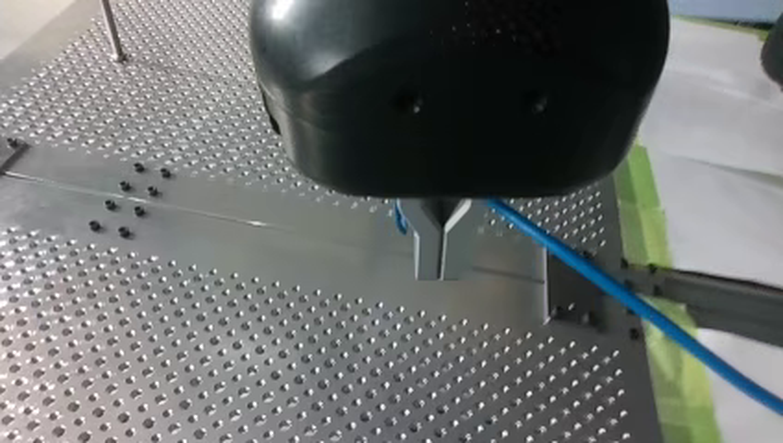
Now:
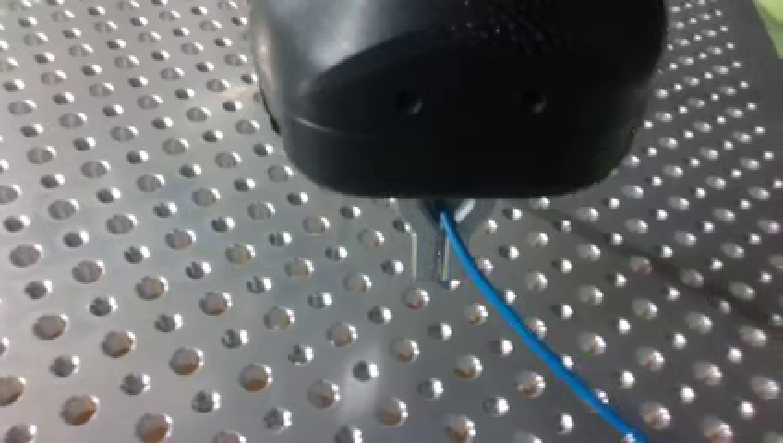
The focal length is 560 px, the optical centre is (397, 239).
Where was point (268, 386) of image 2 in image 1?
out of view
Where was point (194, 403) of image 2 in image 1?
out of view
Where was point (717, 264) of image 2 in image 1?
out of view
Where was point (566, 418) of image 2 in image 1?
out of view
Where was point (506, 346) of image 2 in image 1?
out of view
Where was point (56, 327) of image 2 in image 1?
out of view
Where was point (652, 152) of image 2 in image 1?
out of view
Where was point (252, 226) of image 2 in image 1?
out of view
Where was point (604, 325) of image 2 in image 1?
out of view
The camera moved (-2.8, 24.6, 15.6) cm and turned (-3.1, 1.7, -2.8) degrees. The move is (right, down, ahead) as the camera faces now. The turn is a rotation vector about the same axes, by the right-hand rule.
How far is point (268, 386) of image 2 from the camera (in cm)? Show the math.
In image 1: out of view, so can't triangulate
Depth by eye ≈ 16.0 cm
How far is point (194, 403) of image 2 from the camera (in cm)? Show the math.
In image 1: out of view, so can't triangulate
Depth by eye ≈ 15.4 cm
